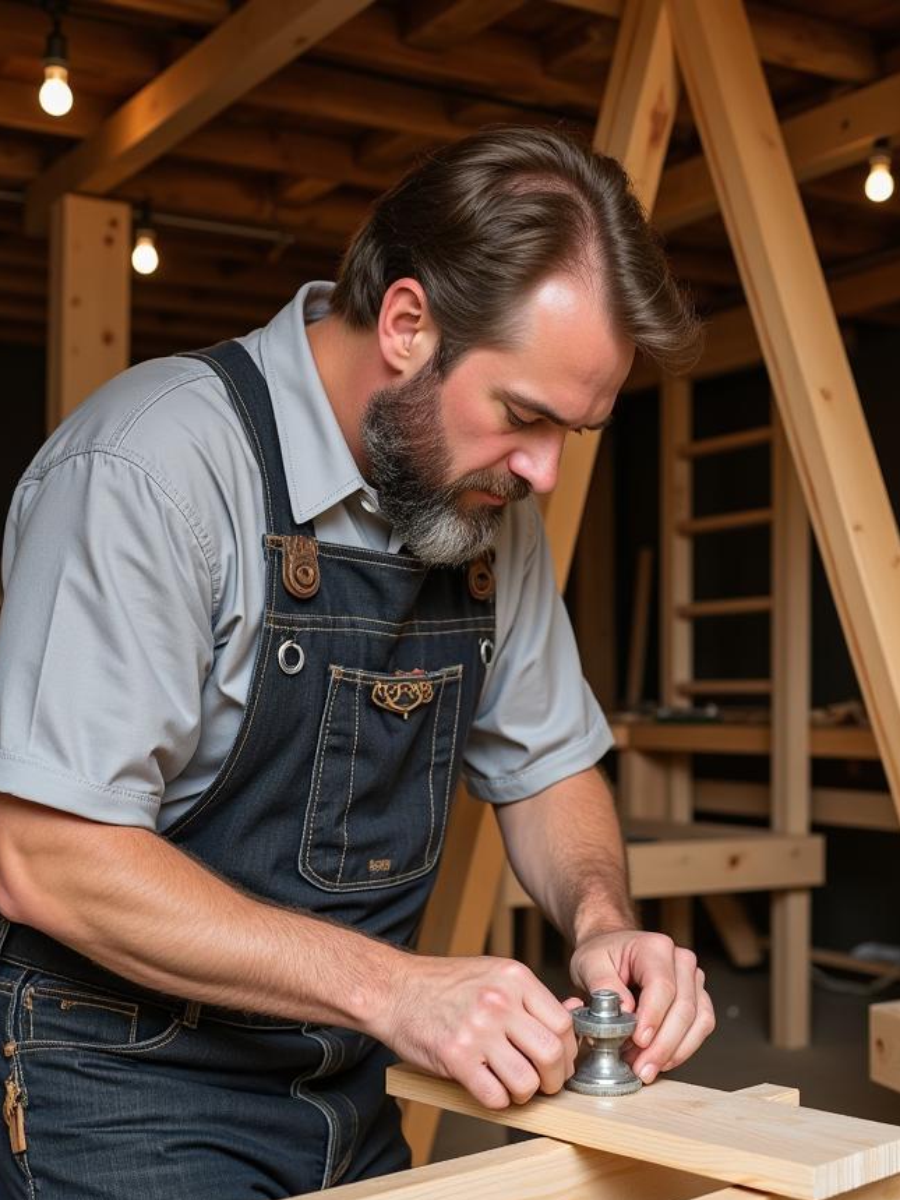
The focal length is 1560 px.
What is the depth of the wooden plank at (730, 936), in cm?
648.0
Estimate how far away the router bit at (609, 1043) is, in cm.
145.0
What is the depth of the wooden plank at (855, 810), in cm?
537.9
